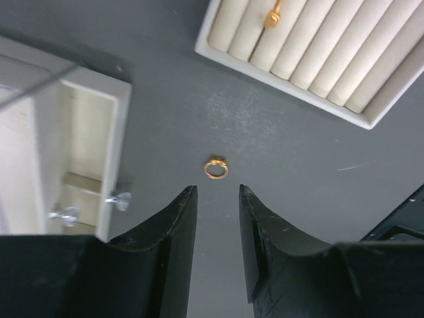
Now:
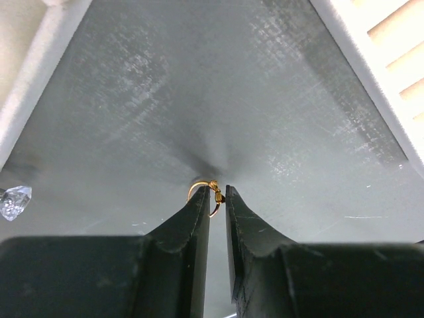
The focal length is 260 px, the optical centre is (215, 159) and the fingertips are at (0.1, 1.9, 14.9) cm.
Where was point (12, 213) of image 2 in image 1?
[122, 206]
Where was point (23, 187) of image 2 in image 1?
[126, 193]
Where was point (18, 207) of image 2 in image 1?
[124, 202]
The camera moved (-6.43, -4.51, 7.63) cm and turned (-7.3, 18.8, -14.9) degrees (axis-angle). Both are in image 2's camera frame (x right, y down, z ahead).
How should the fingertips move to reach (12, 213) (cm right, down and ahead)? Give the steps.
Same point in image 1: (122, 206)
Lens distortion: small
Without the rotation = (122, 206) rotated by (7.3, -18.8, 14.9) degrees = (4, 136)
Parallax in y = 136 − 213 = -77 px
Pixels from centre = 136 − 159 = -23 px
Depth = (focal length × move down − pixels from centre × move ahead) ÷ parallax = (260 × (-4.51) − (-23) × 7.63) ÷ (-77) = (-1172.6 − (-175.49)) ÷ (-77) = -997.11 ÷ (-77) = 12.9 cm
Right of the camera = (x − centre x) × depth ÷ focal length = (12 − 215) × 12.9 ÷ 260 = -10.1 cm
Down from the camera = (y − centre y) × depth ÷ focal length = (213 − 159) × 12.9 ÷ 260 = 2.7 cm
Offset = (right, down, depth) − fingertips = (-10.1, 2.7, 12.9) − (0.1, 1.9, 14.9) = (-10.2, 0.8, -2.0) cm
Is that point where the fingertips would close? no
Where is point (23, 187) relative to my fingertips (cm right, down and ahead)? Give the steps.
Same point in image 1: (126, 193)
Lens distortion: small
Without the rotation = (126, 193) rotated by (7.3, -18.8, 14.9) degrees = (13, 122)
Parallax in y = 122 − 187 = -65 px
Pixels from centre = 122 − 159 = -37 px
Depth = (focal length × move down − pixels from centre × move ahead) ÷ parallax = (260 × (-4.51) − (-37) × 7.63) ÷ (-65) = (-1172.6 − (-282.31)) ÷ (-65) = -890.29 ÷ (-65) = 13.7 cm
Right of the camera ≈ -10.3 cm
Down from the camera ≈ 1.5 cm
Offset = (right, down, depth) − fingertips = (-10.3, 1.5, 13.7) − (0.1, 1.9, 14.9) = (-10.4, -0.4, -1.2) cm
Is that point where the fingertips would close? no
